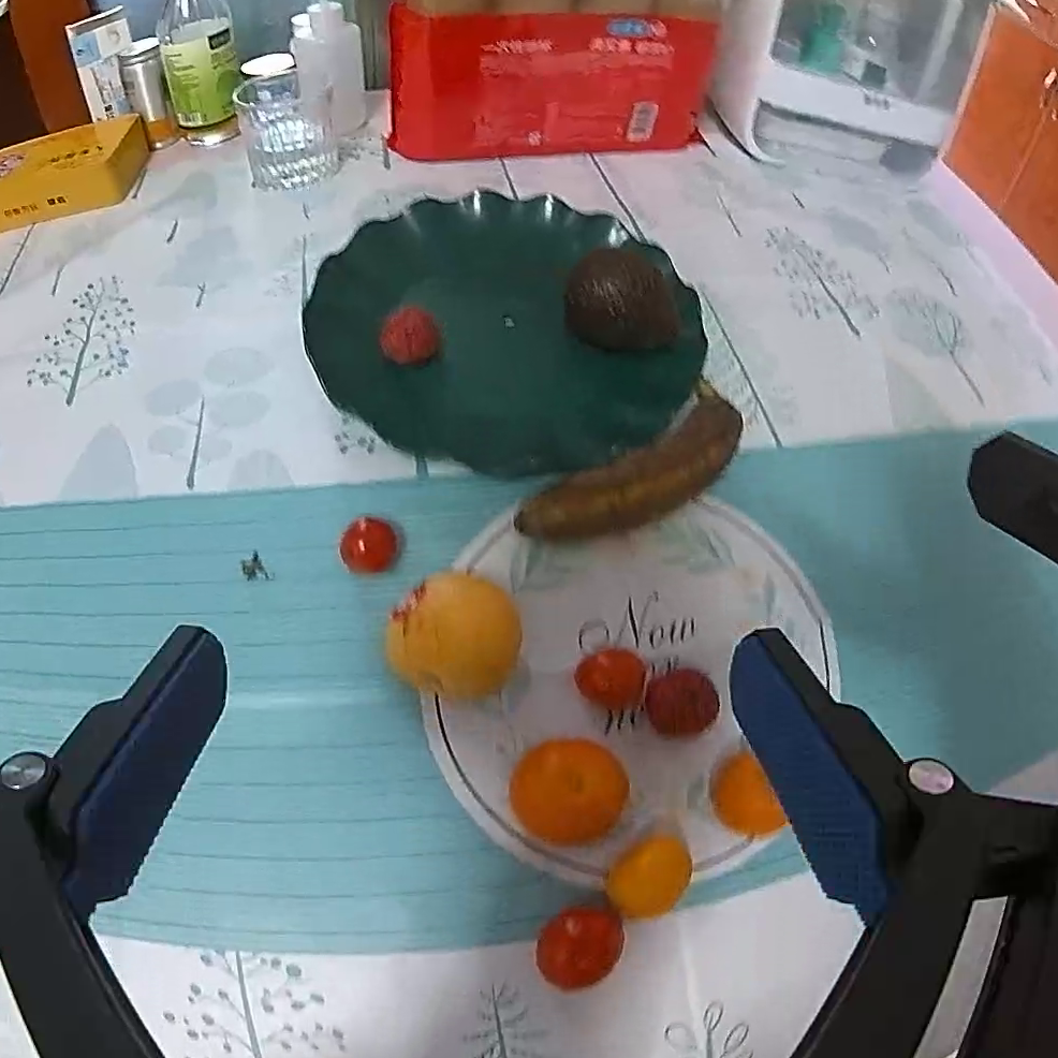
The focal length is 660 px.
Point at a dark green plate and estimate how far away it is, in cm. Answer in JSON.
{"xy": [475, 415], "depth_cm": 36.0}
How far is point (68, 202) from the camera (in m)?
0.490
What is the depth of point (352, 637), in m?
0.291
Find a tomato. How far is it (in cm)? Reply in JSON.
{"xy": [368, 544], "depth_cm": 29.7}
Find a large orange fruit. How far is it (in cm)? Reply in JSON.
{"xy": [454, 635], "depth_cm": 24.5}
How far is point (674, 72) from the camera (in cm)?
47.5
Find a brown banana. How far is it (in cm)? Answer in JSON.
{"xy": [631, 482], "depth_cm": 30.6}
